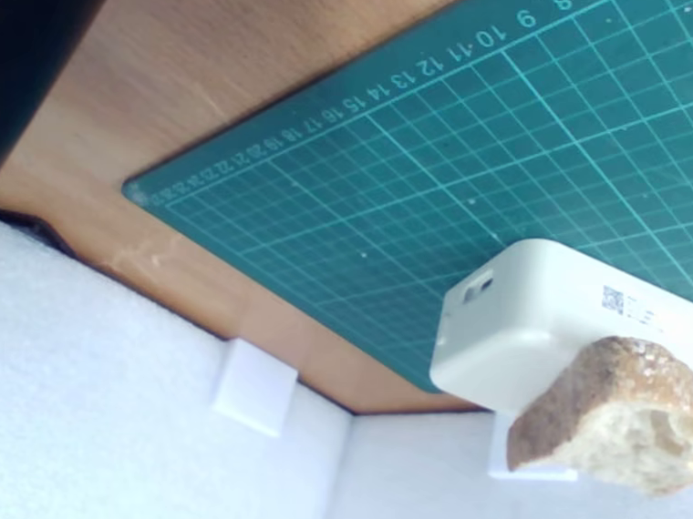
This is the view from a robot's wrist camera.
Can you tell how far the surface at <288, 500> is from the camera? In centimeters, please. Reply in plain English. In this image, the depth of the surface at <288, 500> is roughly 63.5 centimeters.
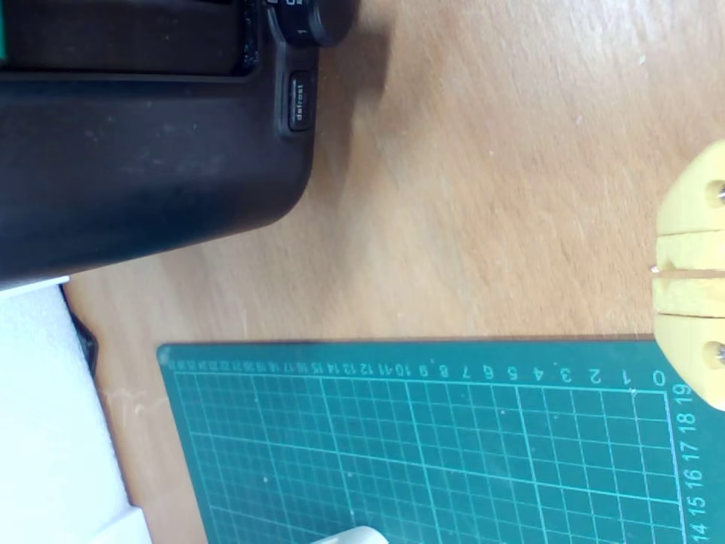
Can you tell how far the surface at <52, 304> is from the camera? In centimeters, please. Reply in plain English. In this image, the depth of the surface at <52, 304> is roughly 58.1 centimeters.
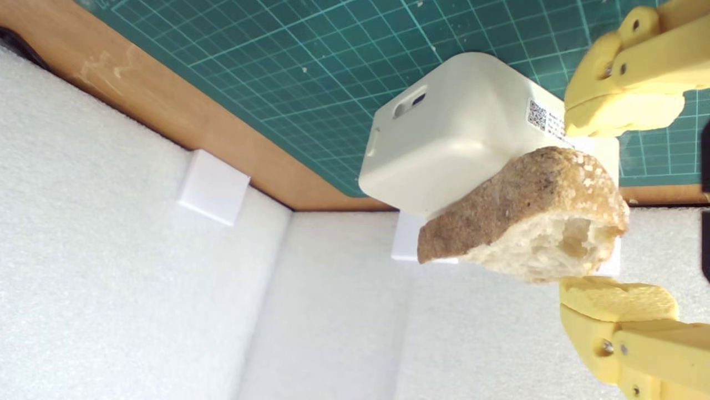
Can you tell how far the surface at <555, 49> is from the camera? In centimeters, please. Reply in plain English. In this image, the depth of the surface at <555, 49> is roughly 21.3 centimeters.
